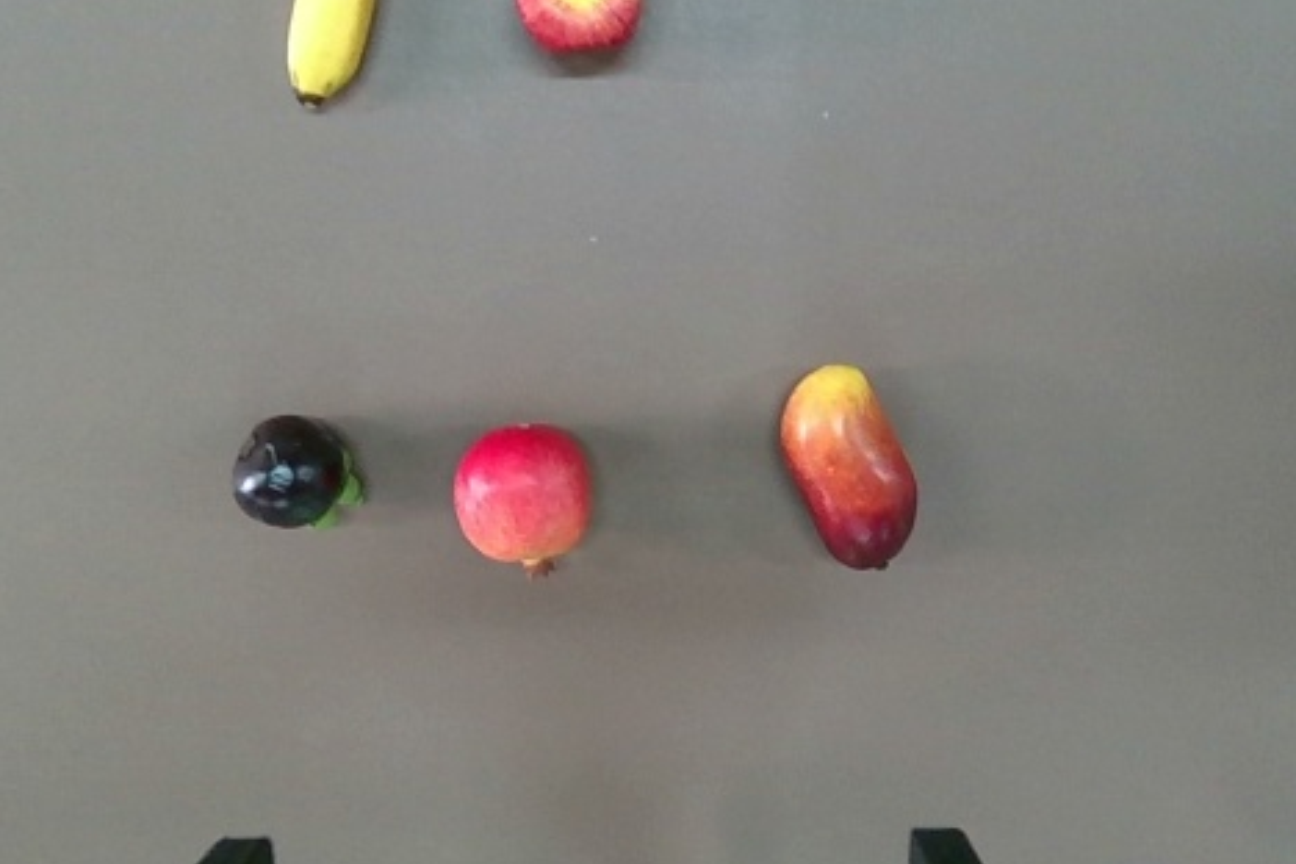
The overall length of the red-yellow fruit at [846, 461] works out to 0.115 metres.
The breadth of the red round fruit at [522, 474] is about 0.073 metres.
The real width of the red-yellow fruit at [846, 461] is roughly 0.061 metres.
